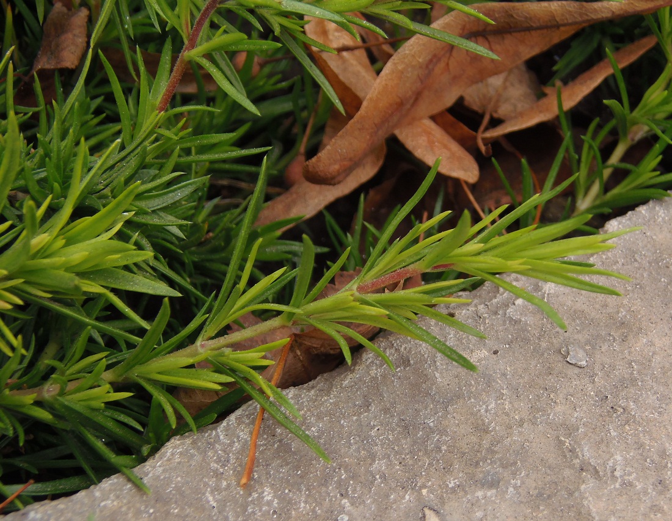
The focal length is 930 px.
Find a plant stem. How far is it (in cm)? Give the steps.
Pixel: (221, 341)
Endpoints: (13, 395), (449, 264)
Apparent span = √((449 − 13)² + (395 − 264)²) = 455 px
Real span ≈ 8.1 cm
Depth = focal length × real span / apparent span = 930 × 8.1 / 455 = 16.6 cm
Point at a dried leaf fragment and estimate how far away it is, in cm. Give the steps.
Pixel: (361, 84)
Endpoints: (306, 27), (472, 182)
Apparent span = √((472 − 306)² + (182 − 27)²) = 227 px
Real span ≈ 5.3 cm
Depth = focal length × real span / apparent span = 930 × 5.3 / 227 = 21.7 cm
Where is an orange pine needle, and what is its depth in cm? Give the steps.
Pixel: (261, 418)
Endpoints: (241, 487), (291, 335)
Apparent span = √((291 − 241)² + (487 − 335)²) = 160 px
Real span ≈ 2.9 cm
Depth = focal length × real span / apparent span = 930 × 2.9 / 160 = 16.9 cm
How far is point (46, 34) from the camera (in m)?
0.202
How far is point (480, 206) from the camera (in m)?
0.229
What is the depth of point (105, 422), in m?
0.162
